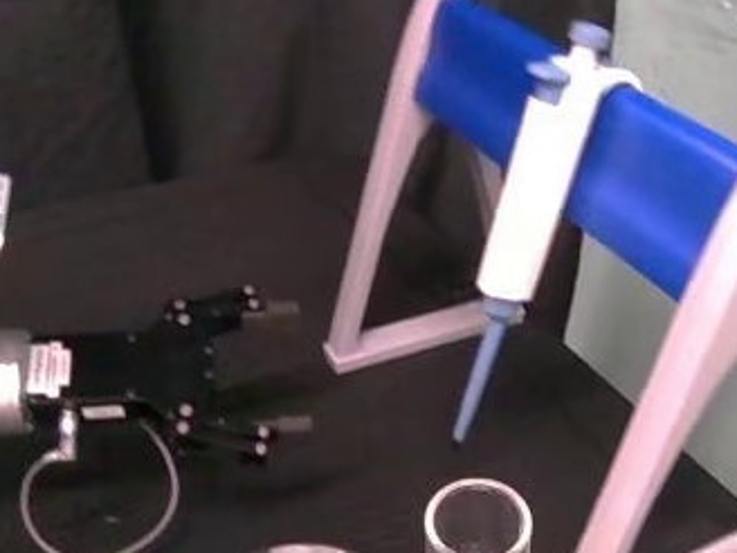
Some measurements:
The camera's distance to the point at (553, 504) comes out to 0.552 meters.
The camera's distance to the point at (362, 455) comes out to 0.591 meters.
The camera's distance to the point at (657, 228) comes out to 0.391 meters.
